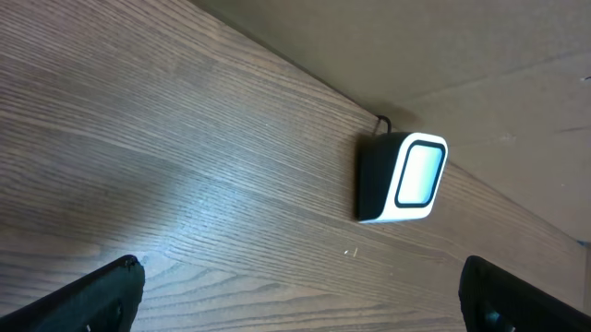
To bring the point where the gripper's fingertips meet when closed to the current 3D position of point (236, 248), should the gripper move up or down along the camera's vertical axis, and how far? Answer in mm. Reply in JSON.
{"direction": "down", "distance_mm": 56}

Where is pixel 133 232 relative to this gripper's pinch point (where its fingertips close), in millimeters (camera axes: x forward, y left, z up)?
(181, 151, -28)

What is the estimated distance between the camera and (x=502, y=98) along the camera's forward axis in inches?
13.42

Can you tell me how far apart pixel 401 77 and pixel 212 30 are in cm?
22.2

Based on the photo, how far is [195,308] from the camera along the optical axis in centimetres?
30.1

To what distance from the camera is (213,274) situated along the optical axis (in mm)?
313

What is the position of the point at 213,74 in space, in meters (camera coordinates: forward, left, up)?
(0.328, 0.091, 0.102)

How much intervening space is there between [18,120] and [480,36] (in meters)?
0.401

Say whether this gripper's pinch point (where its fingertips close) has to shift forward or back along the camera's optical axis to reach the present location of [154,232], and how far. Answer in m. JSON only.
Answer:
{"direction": "forward", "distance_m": 0.191}

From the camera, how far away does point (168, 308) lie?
0.945 feet

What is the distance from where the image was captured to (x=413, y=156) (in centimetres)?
35.9

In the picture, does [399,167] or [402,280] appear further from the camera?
[402,280]

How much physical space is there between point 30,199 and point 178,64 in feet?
0.579

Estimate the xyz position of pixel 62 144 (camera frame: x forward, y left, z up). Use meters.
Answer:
(0.254, 0.200, 0.019)

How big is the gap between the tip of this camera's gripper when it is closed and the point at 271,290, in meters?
0.273

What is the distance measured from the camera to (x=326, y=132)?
1.318ft

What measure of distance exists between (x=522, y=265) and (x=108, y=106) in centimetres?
81.4

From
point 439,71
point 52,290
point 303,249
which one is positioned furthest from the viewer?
point 303,249

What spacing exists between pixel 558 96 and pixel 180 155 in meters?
0.399

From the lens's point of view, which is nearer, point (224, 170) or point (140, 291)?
point (140, 291)

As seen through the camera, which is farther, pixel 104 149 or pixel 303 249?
pixel 303 249

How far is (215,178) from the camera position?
321 mm

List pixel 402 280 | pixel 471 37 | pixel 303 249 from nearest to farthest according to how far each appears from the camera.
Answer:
1. pixel 471 37
2. pixel 303 249
3. pixel 402 280

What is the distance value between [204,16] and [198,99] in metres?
0.094

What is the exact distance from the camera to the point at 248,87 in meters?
0.349

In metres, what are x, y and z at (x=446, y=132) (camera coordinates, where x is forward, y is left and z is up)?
(0.443, -0.222, 0.051)

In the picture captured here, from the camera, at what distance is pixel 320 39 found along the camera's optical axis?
32.7cm
